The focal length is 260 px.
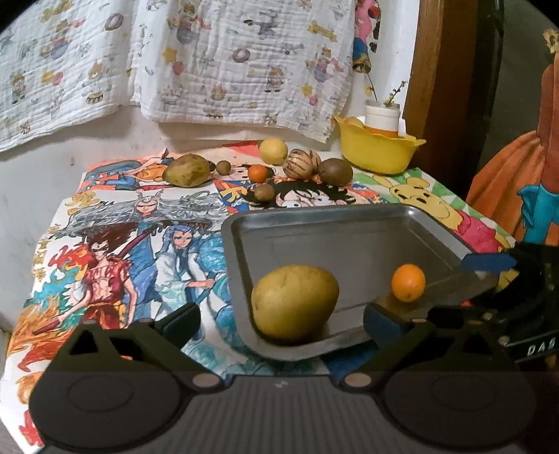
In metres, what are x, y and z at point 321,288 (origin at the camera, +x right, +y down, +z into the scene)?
(0.026, 0.030, 0.169)

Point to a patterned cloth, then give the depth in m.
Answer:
(210, 59), 0.380 m

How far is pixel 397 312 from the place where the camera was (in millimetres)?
209

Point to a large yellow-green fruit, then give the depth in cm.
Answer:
[295, 302], 16.1 cm

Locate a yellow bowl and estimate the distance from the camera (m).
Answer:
(378, 152), 0.492 m

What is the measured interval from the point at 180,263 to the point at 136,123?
0.36 m

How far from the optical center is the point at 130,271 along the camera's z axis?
8.61 inches

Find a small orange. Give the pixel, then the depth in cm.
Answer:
(407, 281), 20.8 cm

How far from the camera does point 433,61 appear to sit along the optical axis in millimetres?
442

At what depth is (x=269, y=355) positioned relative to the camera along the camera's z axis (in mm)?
161

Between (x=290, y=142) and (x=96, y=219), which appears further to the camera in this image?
(x=290, y=142)

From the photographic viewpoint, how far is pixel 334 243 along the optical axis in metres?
0.30

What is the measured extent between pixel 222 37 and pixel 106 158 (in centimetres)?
33.0

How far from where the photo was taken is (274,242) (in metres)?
0.29

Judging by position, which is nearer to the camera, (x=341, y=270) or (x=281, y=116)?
(x=341, y=270)

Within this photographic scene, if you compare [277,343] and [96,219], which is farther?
[96,219]

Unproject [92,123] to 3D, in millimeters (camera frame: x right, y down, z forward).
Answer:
(-371, -233, 365)

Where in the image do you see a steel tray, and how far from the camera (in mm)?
[350,240], 307 mm

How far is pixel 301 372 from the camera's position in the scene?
6.39 inches

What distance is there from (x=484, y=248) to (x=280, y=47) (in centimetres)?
54.5

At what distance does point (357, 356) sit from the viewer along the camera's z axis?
0.17 meters

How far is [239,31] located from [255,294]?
484 millimetres
